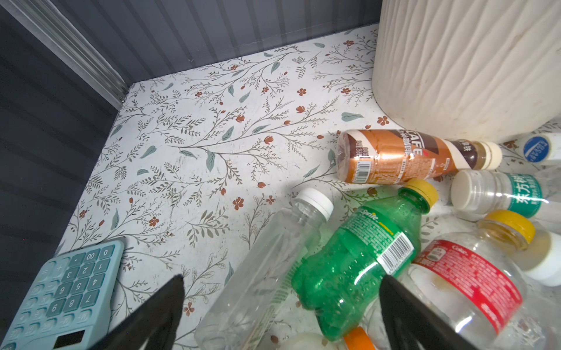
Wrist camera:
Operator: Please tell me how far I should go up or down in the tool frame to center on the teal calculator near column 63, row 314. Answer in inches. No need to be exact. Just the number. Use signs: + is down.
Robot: 6
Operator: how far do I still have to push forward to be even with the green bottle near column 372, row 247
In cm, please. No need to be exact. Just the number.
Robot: 6
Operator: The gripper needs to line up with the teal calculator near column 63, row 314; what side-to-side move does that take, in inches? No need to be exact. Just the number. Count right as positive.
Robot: -10
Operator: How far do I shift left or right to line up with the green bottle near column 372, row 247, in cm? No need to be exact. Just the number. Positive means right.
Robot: 8
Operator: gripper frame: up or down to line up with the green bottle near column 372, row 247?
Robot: down
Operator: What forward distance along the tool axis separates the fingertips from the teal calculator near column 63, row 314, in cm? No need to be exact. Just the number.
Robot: 7
